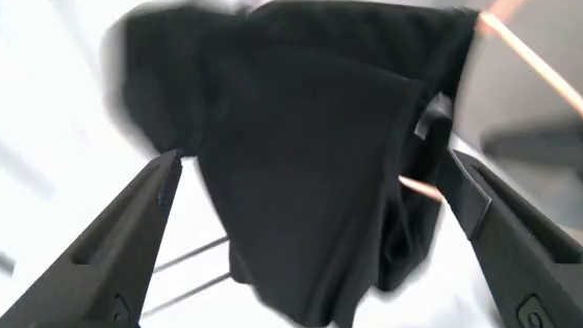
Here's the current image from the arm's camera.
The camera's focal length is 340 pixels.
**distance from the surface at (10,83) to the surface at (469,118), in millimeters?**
1789 mm.

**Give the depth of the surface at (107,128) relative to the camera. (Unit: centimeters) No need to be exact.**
130 cm.

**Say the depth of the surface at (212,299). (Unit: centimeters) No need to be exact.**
120 cm.

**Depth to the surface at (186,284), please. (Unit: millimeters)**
1230 mm.

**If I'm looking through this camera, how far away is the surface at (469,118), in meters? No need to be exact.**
1.61 m.

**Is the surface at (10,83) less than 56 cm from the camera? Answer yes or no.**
No.

